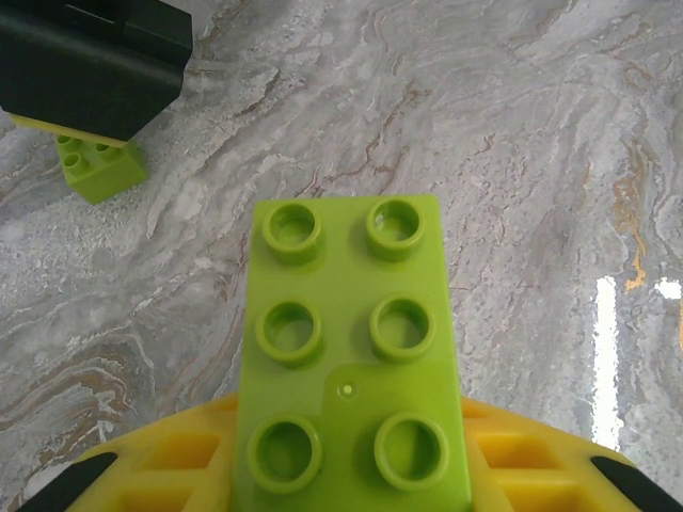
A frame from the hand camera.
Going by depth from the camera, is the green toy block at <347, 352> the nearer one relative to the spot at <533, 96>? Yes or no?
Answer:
Yes
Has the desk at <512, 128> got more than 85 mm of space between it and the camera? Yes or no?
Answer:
Yes
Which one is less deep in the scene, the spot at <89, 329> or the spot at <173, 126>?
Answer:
spot at <89, 329>
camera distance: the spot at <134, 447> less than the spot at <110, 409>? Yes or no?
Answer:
Yes
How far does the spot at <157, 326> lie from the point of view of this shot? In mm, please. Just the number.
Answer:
183
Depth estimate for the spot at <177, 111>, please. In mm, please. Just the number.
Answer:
235
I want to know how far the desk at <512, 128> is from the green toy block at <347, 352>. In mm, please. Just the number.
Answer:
185
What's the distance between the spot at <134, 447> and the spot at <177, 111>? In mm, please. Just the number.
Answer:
213
